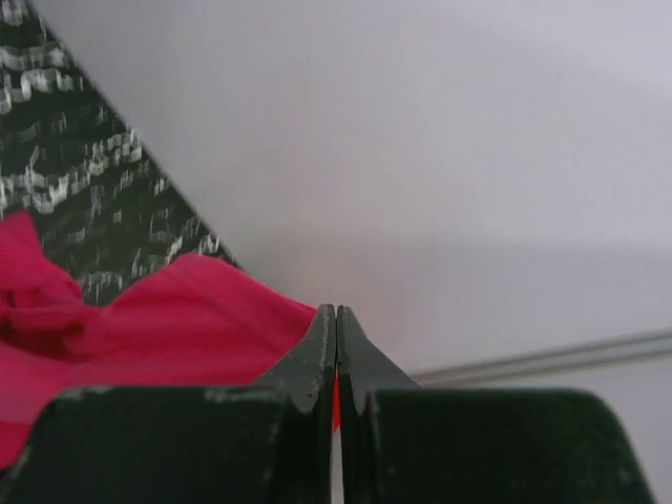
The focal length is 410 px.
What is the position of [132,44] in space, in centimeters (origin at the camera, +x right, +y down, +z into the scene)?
(-31.2, -31.9, 61.1)

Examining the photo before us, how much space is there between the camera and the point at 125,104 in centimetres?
68.1

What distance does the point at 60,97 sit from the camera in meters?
0.626

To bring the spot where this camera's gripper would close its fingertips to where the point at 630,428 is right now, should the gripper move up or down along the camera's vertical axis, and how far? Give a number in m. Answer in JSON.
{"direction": "down", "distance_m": 0.215}

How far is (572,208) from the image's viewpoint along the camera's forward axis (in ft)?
1.738

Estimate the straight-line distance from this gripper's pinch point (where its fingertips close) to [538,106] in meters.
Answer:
0.448

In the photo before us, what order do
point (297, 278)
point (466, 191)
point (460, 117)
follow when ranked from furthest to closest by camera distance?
point (297, 278) > point (466, 191) > point (460, 117)

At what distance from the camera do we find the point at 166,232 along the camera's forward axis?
0.701 metres

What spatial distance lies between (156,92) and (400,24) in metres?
0.399

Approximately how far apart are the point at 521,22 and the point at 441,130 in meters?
0.143

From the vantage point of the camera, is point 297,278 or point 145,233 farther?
point 297,278

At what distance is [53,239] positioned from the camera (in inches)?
21.95

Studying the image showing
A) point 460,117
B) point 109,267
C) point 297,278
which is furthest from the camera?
point 297,278

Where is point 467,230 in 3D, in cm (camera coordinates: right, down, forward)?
(18.4, -3.8, 59.4)

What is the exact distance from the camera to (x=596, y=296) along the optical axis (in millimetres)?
586

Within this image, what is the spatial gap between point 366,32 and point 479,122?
6.91 inches

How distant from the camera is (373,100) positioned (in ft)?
1.754

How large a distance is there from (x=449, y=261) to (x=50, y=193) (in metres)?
0.588

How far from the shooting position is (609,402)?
590 millimetres

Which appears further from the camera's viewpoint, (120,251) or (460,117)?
(120,251)

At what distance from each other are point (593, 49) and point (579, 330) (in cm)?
39.6

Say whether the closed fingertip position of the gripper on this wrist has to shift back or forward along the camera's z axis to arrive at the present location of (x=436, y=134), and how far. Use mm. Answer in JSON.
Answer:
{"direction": "forward", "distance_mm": 384}

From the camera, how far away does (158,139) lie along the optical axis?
699 mm

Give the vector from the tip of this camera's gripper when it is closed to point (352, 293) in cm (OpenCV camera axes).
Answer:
(2.4, 4.7, 59.4)

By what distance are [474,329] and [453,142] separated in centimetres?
32.4

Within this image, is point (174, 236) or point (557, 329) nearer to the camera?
point (557, 329)

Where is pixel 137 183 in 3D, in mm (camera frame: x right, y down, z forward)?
(-340, -123, 685)
